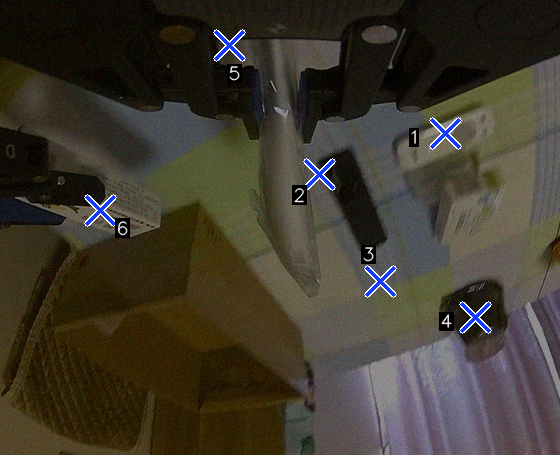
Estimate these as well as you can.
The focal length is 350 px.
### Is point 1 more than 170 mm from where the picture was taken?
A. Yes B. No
A

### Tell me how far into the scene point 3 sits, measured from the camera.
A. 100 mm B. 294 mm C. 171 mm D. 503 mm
D

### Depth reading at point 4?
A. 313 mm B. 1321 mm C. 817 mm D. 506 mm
D

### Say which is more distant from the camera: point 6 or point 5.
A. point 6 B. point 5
B

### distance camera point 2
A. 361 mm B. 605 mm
A

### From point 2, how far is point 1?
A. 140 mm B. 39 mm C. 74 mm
A

